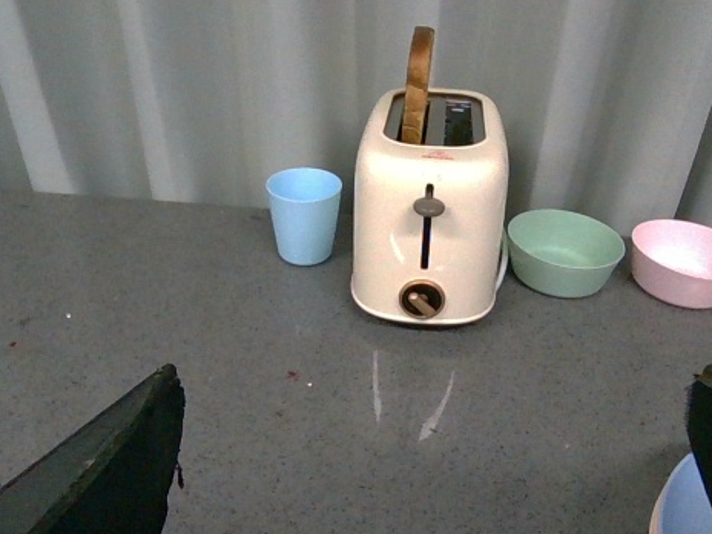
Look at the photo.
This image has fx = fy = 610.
So how far away from us is the surface at (x=100, y=224) in this picture, in cm? Number only.
72.1
the camera and the surface at (x=438, y=295) less than 100 cm apart? Reply YES or NO.
YES.
What's the camera depth reading for the surface at (x=0, y=92), in cm? Number only.
73.8
which is deeper the surface at (x=350, y=364) or the surface at (x=556, y=207)
surface at (x=556, y=207)
Tell me how far into the scene the surface at (x=192, y=272) sits, measured from the camera. (Unit: cm) Number only.
63.5
Say the depth of the surface at (x=372, y=240). (Unit: cm) Number only.
50.9
How far is the surface at (x=192, y=272) from the surface at (x=556, y=207), in cm? Number only.
42.3
